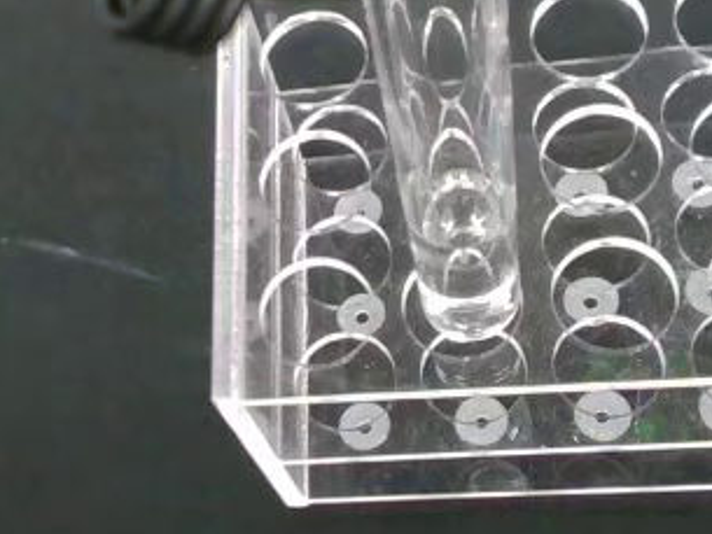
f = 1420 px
Operator: Roughly how far is the rack near x=619, y=283 from the point at x=110, y=430 in the actual scene in cm? Reply in plain English.
Robot: Roughly 11.3 cm.
Operator: Does the gap between the lens and the rack near x=619, y=283 exceed 50 cm? Return a boolean.
Robot: false
Operator: Give the 3D distance separating the point at x=363, y=528 and the point at x=285, y=166. Report lengths in cm. Reply in plain English.
Robot: Close to 7.7 cm.
Operator: Not the pixel distance, the real one: how far is the point at x=257, y=325 from the point at x=512, y=511 in cm? Reply in plain English.
Robot: I get 7.7 cm.
